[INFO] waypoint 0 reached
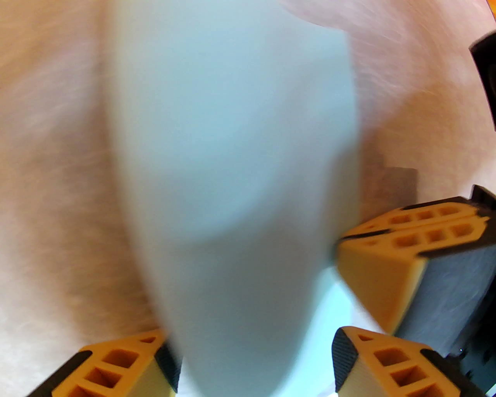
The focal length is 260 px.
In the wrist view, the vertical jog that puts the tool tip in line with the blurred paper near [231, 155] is six centimetres up.
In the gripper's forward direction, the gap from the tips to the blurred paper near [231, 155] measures two centimetres.
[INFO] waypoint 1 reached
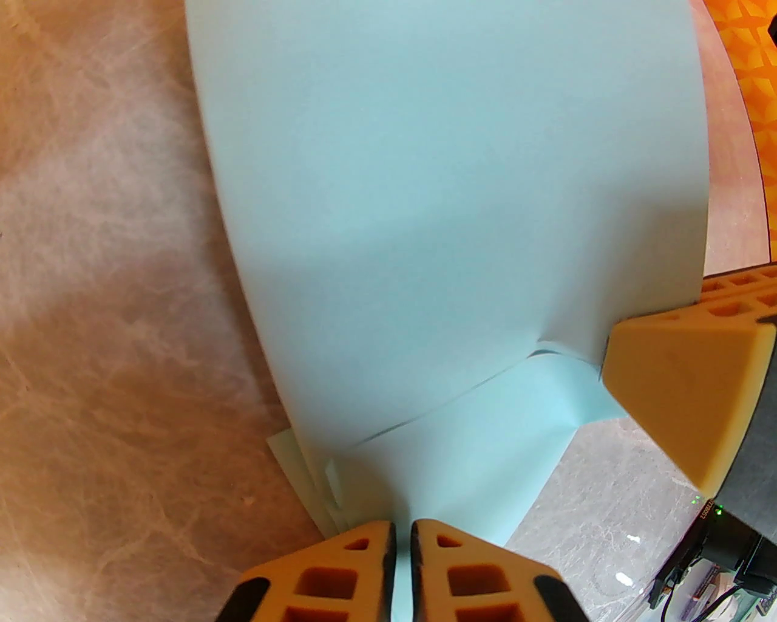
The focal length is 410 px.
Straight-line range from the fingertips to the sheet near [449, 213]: seven centimetres.
